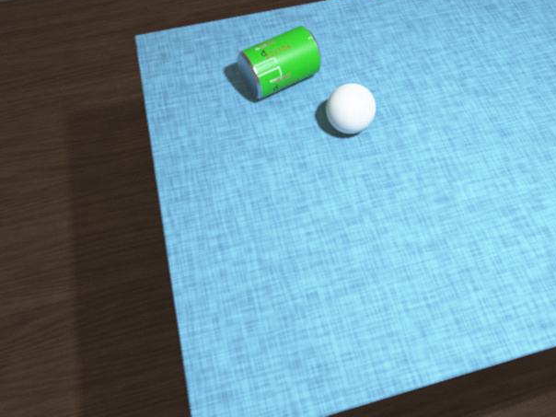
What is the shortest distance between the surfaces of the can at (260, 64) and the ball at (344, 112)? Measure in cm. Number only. 5
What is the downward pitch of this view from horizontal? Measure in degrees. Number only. 65
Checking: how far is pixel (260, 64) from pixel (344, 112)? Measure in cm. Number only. 14
